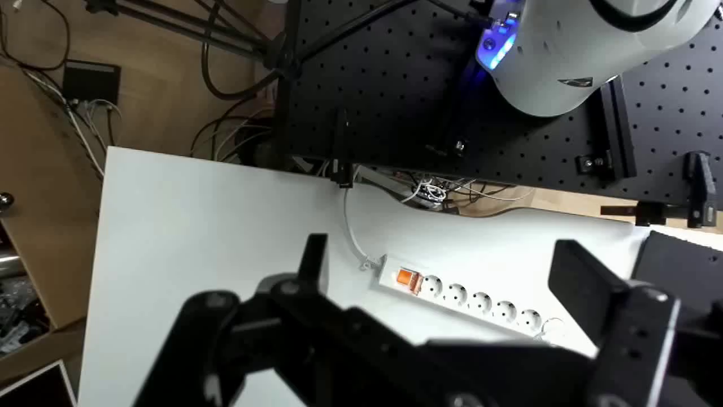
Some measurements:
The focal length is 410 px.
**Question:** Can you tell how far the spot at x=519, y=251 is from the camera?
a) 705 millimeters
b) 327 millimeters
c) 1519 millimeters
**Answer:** a

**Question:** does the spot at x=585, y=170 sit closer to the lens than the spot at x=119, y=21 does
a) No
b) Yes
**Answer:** b

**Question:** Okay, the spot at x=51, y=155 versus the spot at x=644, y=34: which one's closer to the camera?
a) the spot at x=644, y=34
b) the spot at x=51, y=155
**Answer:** a

